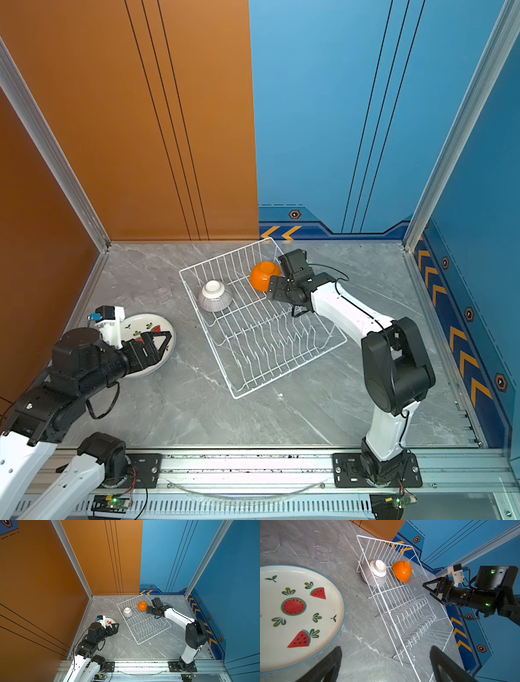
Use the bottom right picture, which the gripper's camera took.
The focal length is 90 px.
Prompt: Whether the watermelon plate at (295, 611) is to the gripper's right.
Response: No

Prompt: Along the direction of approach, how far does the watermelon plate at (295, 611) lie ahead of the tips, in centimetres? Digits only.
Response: 11.1

